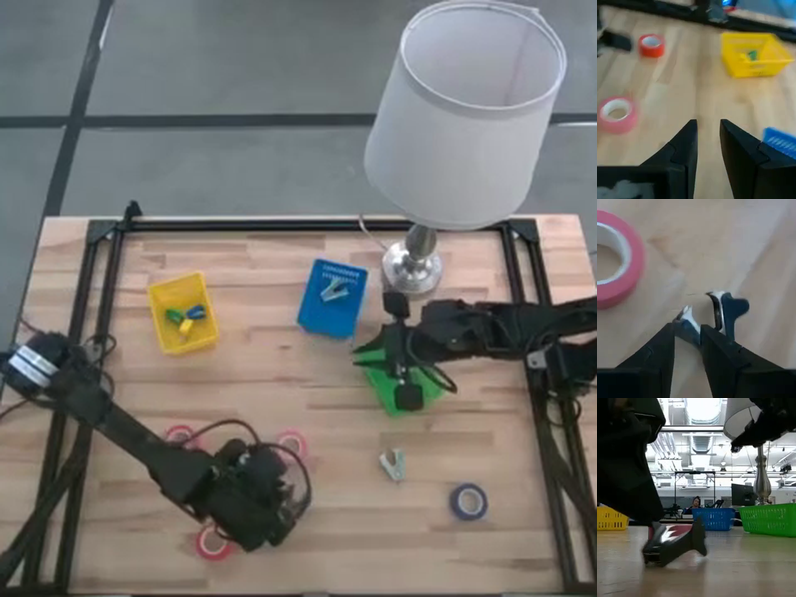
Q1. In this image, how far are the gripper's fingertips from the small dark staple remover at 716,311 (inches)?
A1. 1.5

